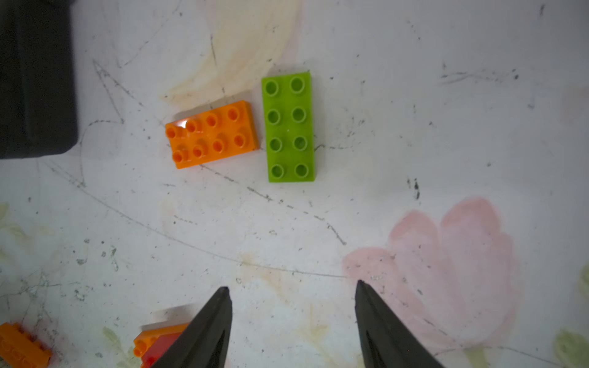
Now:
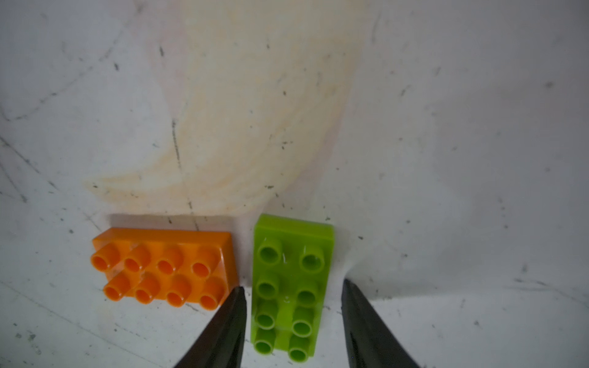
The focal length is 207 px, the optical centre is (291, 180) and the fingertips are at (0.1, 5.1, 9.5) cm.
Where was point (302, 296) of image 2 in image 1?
[295, 114]
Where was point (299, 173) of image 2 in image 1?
[286, 44]
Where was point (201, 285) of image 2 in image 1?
[234, 127]
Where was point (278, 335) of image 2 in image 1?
[285, 154]
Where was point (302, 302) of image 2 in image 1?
[296, 119]
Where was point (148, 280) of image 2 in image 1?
[199, 142]
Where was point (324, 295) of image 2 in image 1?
[311, 113]
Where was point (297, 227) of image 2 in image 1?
[288, 75]
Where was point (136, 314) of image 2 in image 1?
[190, 200]
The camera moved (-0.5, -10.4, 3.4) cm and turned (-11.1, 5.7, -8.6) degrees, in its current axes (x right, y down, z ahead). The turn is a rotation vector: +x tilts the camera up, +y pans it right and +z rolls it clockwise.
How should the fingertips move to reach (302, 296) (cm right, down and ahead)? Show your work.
Same point in image 1: (295, 114)
Lens distortion: small
Without the rotation = (295, 114) rotated by (11.1, -5.7, 8.6) degrees = (288, 66)
Disparity in y = 66 − 296 = -230 px
Pixels from centre = 66 − 180 = -114 px
Depth = (focal length × move down − pixels from centre × move ahead) / disparity = (207 × (-10.4) − (-114) × 3.4) / (-230) = (-2152.8 − (-387.6)) / (-230) = -1765.2 / (-230) = 7.7 cm
Right of the camera ≈ 0.4 cm
Down from the camera ≈ 4.0 cm
Offset = (right, down, depth) − fingertips = (0.4, 4.0, 7.7) − (0.1, 5.1, 9.5) = (0.3, -1.1, -1.8) cm
Between the fingers? maybe
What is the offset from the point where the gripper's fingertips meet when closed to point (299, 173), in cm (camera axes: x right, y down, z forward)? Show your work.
Same point in image 1: (286, 44)
Lens distortion: small, but non-square pixels can throw off triangulation
Estimated depth ≈ 8.1 cm
Right of the camera = (x − centre x) × depth / focal length = (299 − 291) × 8.1 / 207 = 0.3 cm
Down from the camera = (y − centre y) × depth / focal length = (173 − 180) × 8.1 / 207 = -0.3 cm
Offset = (right, down, depth) − fingertips = (0.3, -0.3, 8.1) − (0.1, 5.1, 9.5) = (0.2, -5.4, -1.4) cm
Between the fingers? no
